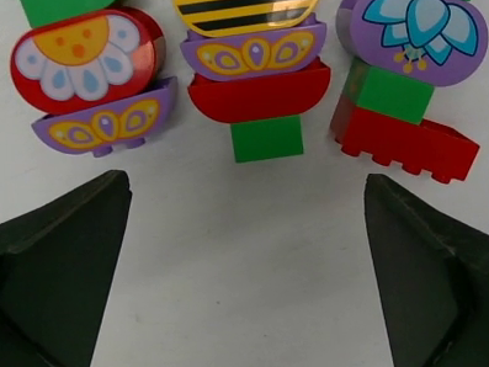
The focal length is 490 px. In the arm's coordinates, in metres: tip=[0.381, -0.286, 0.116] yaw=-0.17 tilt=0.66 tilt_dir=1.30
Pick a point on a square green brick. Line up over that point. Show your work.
Square green brick: pixel (378, 90)
Where the gripper would land: (237, 127)
Offset right in the image ≈ 0.065 m
Offset up in the image ≈ 0.016 m
Image right, in the arm's axes = (cos(yaw), sin(yaw)) = (cos(-0.17), sin(-0.17)) = (0.986, -0.169)
Image up, in the arm's axes = (-sin(yaw), cos(yaw)) = (0.169, 0.986)
Move = offset right · image right + offset up · image up = 0.065 · (0.986, -0.169) + 0.016 · (0.169, 0.986) = (0.067, 0.005) m
Target = tip + move = (0.381, -0.286) + (0.067, 0.005) = (0.448, -0.281) m
Distance to move = √(0.067² + 0.005²) = 0.067 m
Lined up before moving (within 0.02 m)? 0.067 ≥ 0.02, so no
